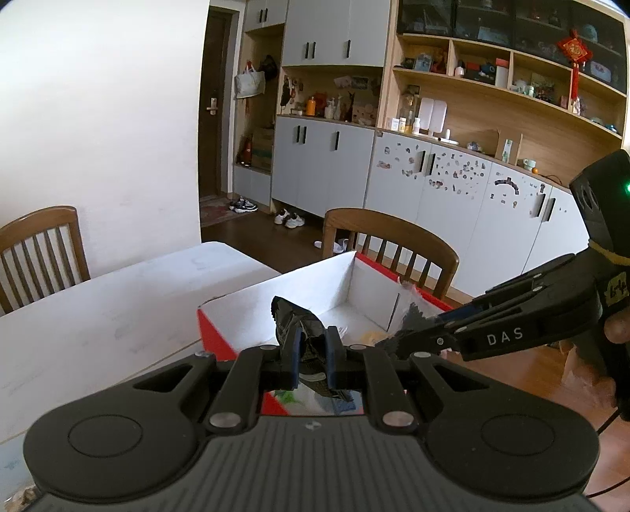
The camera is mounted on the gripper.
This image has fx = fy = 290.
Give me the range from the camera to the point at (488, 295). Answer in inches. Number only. 7.9
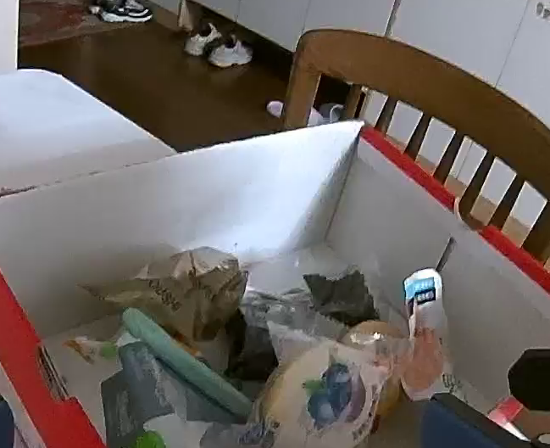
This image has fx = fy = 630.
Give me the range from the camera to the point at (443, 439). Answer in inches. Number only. 4.8
